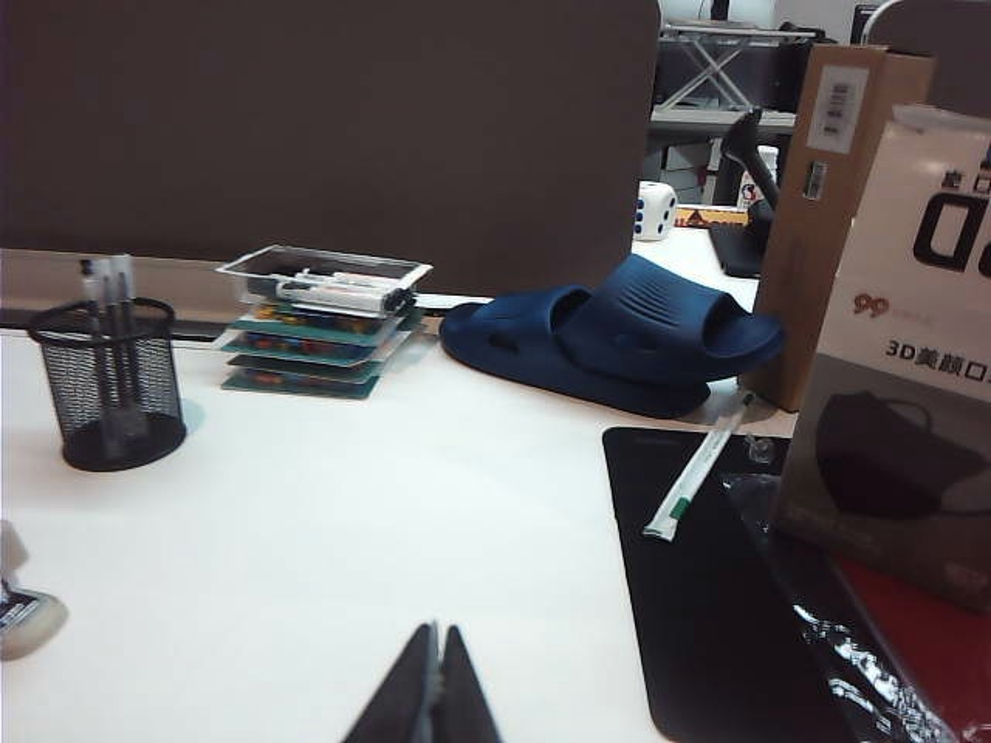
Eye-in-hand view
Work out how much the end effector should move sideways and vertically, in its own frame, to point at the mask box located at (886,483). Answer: 220 mm to the right, 183 mm down
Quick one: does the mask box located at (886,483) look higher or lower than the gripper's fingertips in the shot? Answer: higher
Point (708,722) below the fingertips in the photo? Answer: yes
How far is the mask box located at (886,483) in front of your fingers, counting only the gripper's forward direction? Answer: 250 mm
